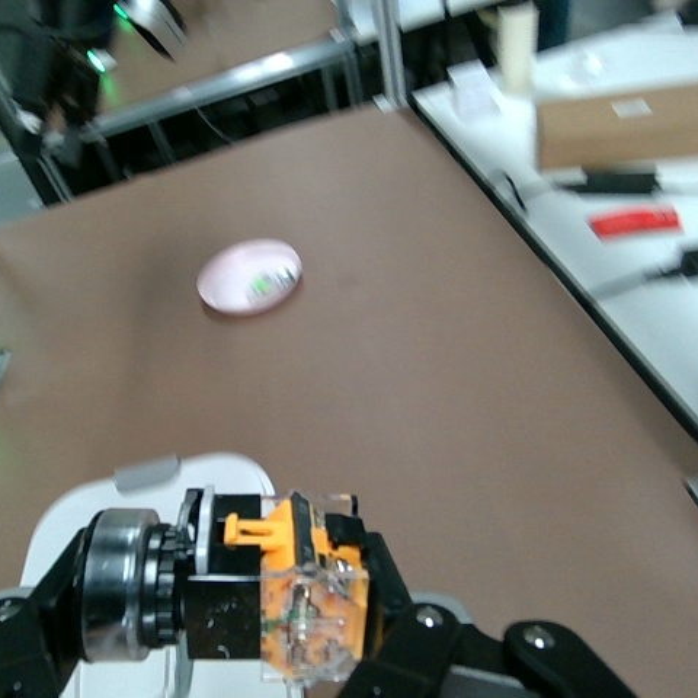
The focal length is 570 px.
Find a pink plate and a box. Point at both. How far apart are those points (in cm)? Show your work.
Pink plate: at (255, 275), depth ≈ 100.6 cm
Box: at (687, 119), depth ≈ 91.8 cm
Difference in the image plane ≈ 75.5 cm
Depth difference = 100.6 - 91.8 = 8.8 cm
Straight-line distance = √(difference in the image plane² + depth difference²) = √(75.5² + 8.8²) = 76.0 cm
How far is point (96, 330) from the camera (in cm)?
103.1
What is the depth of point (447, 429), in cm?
68.2
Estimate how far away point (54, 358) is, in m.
1.002
